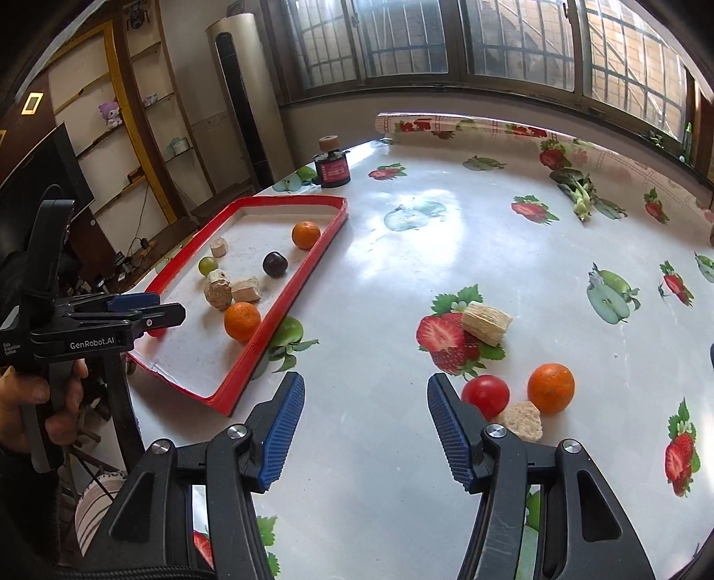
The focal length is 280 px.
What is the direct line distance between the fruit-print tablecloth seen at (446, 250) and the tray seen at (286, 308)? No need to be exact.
7 in
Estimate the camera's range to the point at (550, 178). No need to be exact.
16 in
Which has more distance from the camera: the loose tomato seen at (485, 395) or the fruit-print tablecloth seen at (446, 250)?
the fruit-print tablecloth
